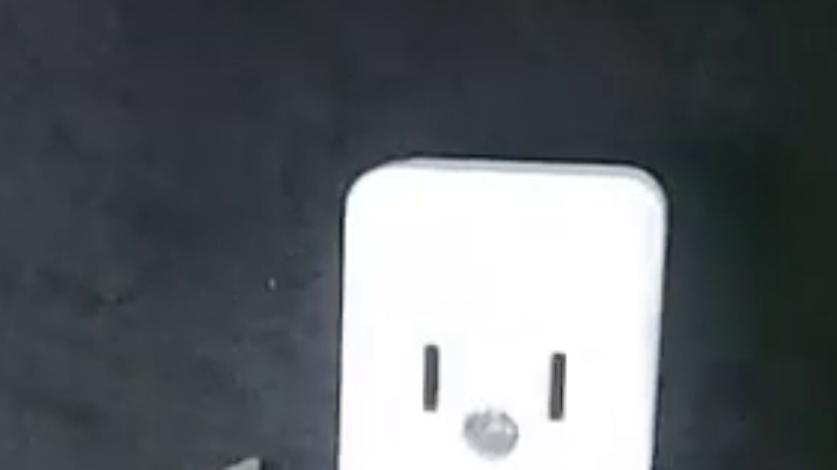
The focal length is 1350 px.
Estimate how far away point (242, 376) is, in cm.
15.1
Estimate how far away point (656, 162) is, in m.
0.138
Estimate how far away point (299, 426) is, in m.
0.151
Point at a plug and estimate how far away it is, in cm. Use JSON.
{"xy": [498, 281], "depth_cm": 11.3}
